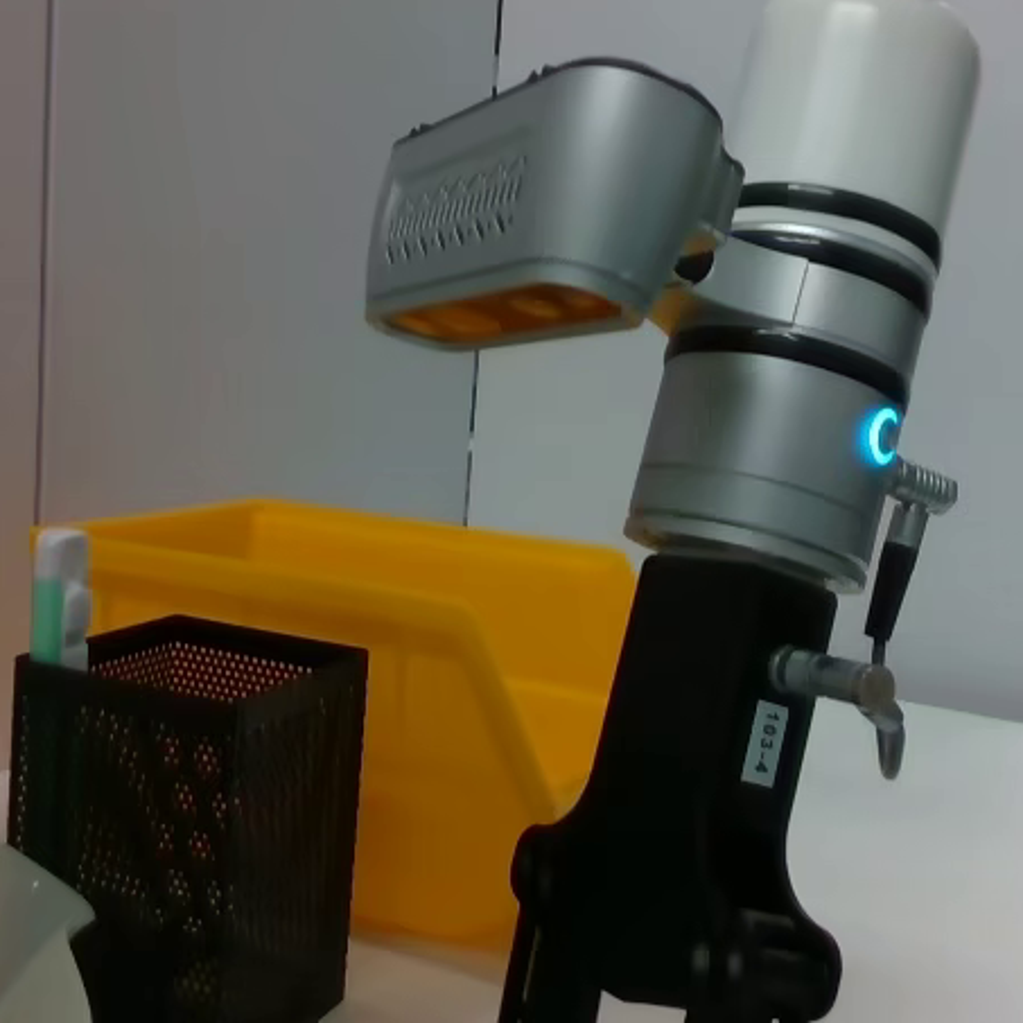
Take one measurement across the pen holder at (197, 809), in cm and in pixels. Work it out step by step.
Actual span ~ 9.6 cm
Opposite edges: (10, 813), (353, 831)
Span in pixels = sqrt((353 - 10)**2 + (831 - 813)**2) = 343 px
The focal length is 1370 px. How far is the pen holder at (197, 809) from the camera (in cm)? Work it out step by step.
Depth = focal length * actual span / span in pixels = 1370 * 9.6 / 343 = 38.3 cm
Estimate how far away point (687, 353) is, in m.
0.319
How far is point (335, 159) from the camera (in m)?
0.759
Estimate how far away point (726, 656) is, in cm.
29.0
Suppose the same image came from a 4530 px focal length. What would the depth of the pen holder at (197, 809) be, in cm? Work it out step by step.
Depth = focal length * actual span / span in pixels = 4530 * 9.6 / 343 = 126.8 cm
